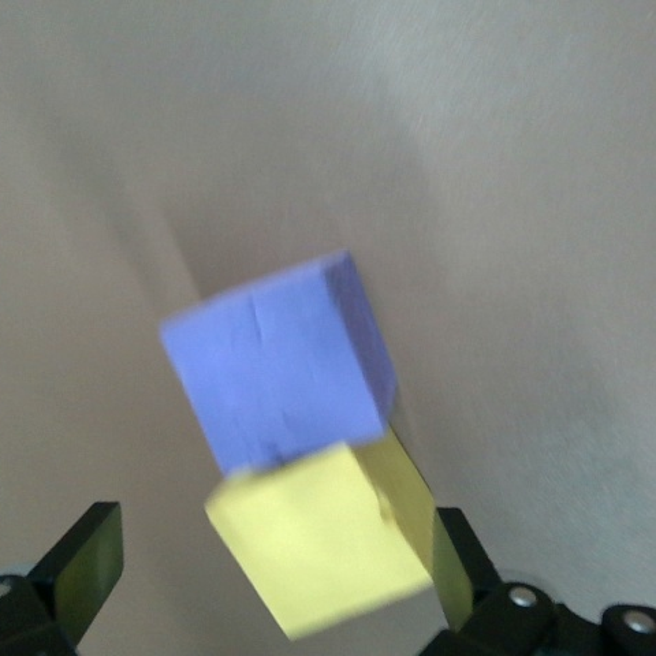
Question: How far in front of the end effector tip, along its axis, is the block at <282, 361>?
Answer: Roughly 0.017 metres ahead of the tips.

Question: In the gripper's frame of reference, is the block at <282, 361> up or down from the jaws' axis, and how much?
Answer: You'd move 0.052 metres up.

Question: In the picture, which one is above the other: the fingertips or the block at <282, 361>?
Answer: In the picture, the block at <282, 361> is above the fingertips.

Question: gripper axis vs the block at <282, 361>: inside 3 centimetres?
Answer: No

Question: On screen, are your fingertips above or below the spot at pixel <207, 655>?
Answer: The fingertips appear above the spot at pixel <207, 655> in the picture.

